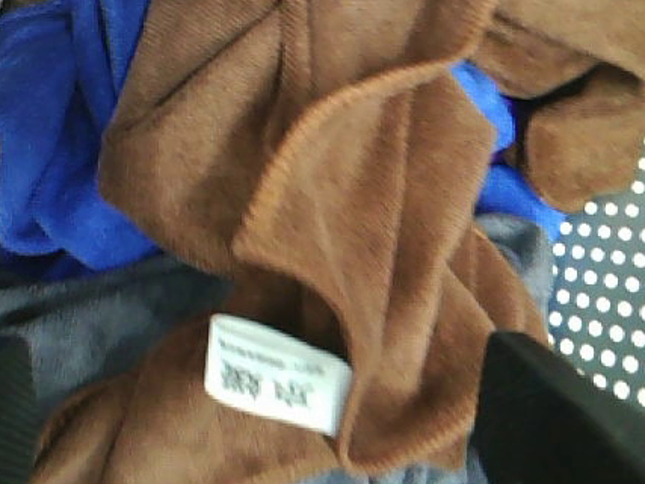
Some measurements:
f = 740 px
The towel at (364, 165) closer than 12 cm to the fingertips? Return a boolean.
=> true
